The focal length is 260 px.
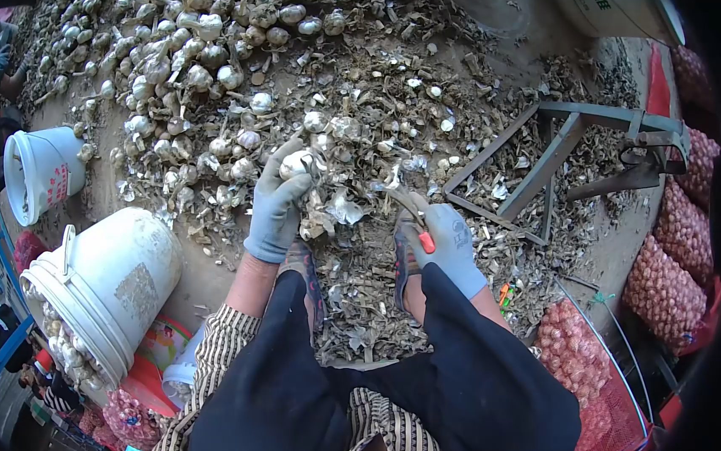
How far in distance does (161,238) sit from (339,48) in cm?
58.0

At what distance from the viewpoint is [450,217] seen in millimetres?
379

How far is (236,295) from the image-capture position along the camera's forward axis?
0.318 m

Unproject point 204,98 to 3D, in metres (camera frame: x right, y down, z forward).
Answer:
(-0.307, -0.256, 0.406)

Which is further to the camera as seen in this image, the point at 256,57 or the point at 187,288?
the point at 187,288

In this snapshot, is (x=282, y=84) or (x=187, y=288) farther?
(x=187, y=288)

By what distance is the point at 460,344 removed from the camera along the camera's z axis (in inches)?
10.29

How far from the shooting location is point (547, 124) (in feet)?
1.491

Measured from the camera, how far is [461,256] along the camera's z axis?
35.8 centimetres

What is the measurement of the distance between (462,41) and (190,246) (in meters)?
0.794

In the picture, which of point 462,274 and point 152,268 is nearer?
point 462,274

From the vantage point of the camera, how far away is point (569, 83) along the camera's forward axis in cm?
40.6

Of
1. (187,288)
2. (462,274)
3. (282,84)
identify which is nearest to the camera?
(462,274)

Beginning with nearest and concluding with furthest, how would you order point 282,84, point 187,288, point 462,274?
point 462,274 → point 282,84 → point 187,288

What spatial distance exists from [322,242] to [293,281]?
19.0 centimetres

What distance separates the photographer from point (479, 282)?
368 mm

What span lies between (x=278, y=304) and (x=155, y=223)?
0.461 meters

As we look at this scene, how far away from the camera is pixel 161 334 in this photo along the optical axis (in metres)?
0.586

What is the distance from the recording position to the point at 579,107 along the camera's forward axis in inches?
11.96

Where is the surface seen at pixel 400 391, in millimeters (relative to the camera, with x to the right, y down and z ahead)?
(62, 236, 314)

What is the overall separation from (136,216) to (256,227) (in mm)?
420

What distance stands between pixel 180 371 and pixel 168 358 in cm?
22.6

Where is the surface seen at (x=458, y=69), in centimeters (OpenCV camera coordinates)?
(21.0, -31.1, 43.5)
